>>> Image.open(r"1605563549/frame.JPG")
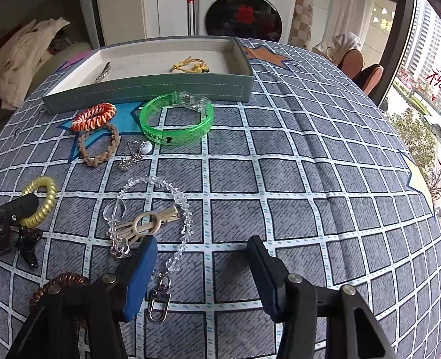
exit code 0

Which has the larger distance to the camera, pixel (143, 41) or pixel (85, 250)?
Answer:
pixel (143, 41)
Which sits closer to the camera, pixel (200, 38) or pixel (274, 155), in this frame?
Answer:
pixel (274, 155)
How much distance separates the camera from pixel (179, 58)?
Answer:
approximately 0.303 m
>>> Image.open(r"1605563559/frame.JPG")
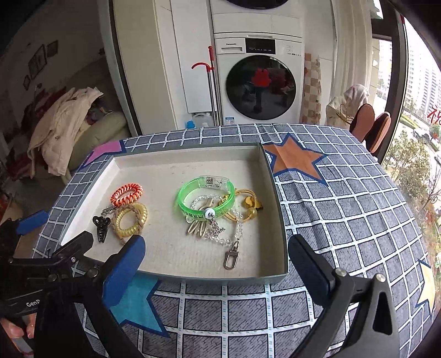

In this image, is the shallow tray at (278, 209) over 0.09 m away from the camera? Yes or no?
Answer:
yes
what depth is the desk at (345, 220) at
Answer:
approximately 0.182 m
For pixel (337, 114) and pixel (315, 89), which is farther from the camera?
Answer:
pixel (315, 89)
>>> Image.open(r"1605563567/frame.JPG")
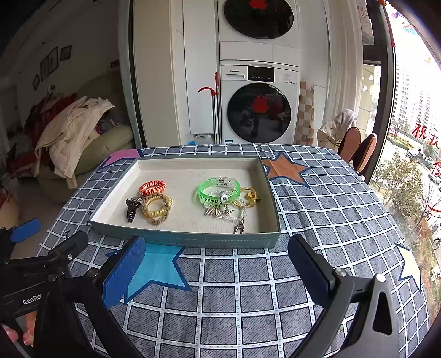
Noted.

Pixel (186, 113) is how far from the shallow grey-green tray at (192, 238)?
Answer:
approximately 1.224 m
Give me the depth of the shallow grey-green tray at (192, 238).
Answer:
approximately 0.207 m
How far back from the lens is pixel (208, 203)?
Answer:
approximately 0.277 m
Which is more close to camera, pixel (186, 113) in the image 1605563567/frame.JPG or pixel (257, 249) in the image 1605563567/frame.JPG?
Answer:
pixel (257, 249) in the image 1605563567/frame.JPG
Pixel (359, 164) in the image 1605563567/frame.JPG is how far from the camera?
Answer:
approximately 0.697 m
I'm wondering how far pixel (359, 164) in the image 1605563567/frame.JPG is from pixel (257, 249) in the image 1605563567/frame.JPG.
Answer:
approximately 0.922 m
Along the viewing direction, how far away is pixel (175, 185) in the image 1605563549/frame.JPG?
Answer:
approximately 0.147 m
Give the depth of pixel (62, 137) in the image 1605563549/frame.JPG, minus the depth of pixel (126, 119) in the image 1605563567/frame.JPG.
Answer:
-0.910 m
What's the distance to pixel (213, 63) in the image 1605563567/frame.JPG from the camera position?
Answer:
approximately 0.986 m
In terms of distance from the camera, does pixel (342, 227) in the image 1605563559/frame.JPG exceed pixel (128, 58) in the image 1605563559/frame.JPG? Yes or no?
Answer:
no
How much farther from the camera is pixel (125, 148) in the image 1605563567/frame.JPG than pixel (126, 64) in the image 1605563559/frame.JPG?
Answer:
0.341 m
